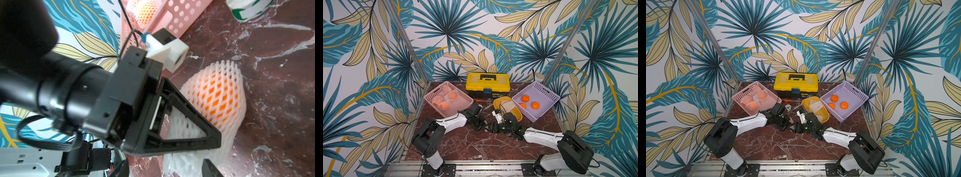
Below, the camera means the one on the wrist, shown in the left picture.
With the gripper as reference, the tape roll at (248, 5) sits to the right.
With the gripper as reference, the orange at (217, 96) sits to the right.
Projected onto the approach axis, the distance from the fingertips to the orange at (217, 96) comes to 53 mm.
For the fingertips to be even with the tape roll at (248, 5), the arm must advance 122 mm.
